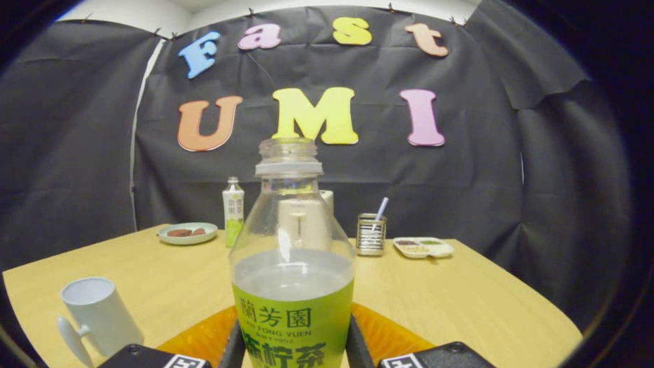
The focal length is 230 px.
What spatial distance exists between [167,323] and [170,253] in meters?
0.337

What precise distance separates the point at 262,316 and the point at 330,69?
1007mm

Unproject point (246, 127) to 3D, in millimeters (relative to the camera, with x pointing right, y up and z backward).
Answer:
(-314, 270, -848)

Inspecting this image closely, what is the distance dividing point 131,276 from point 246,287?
16.97 inches

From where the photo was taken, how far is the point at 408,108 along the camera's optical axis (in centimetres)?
82.0

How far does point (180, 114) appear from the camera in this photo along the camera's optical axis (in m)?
0.854

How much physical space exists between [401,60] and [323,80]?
0.376 m

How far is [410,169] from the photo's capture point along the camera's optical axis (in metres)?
0.804

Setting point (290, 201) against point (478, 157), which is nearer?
point (290, 201)

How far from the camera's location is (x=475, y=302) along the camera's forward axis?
256 millimetres

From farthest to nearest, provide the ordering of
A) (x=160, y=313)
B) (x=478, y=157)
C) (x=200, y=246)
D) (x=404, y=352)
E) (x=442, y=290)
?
(x=478, y=157) > (x=200, y=246) > (x=442, y=290) > (x=160, y=313) > (x=404, y=352)

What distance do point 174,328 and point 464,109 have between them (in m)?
1.108

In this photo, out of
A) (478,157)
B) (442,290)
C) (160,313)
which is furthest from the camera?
(478,157)

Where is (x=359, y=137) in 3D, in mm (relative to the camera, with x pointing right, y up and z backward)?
(125, 203, -834)

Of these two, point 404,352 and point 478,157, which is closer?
point 404,352

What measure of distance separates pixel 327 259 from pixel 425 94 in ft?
3.109

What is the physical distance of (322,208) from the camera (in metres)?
0.105

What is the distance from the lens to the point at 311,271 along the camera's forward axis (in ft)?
0.287

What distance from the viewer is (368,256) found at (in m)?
0.511

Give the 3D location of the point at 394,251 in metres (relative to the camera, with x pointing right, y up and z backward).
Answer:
(0.180, -0.195, -0.551)

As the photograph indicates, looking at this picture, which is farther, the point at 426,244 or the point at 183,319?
the point at 426,244

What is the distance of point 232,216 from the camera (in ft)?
1.834

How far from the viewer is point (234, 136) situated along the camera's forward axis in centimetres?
84.3
